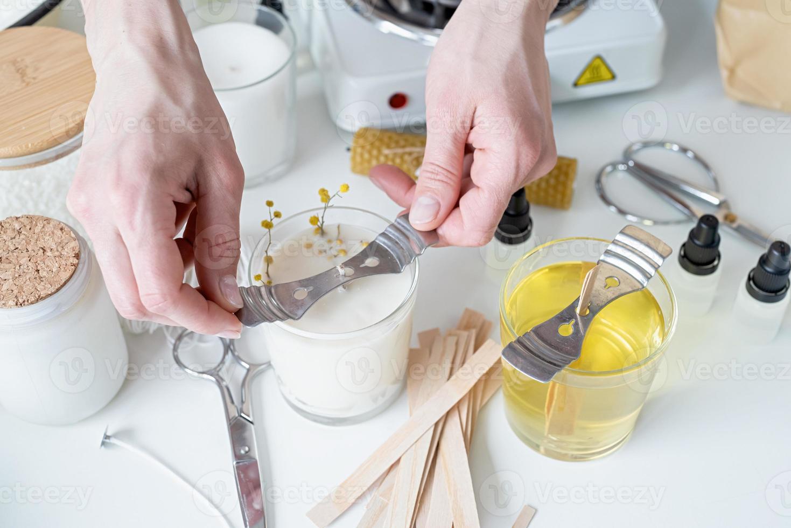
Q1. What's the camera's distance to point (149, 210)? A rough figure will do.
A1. I'd say 47 centimetres.

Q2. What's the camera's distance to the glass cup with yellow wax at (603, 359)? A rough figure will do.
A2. I'd say 54 centimetres.

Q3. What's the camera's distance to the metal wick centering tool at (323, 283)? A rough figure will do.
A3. I'd say 53 centimetres.

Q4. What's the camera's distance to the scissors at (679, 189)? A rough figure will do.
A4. I'd say 67 centimetres.

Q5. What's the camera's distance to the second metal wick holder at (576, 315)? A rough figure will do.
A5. I'd say 51 centimetres.

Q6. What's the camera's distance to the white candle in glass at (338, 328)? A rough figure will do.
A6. I'd say 53 centimetres.

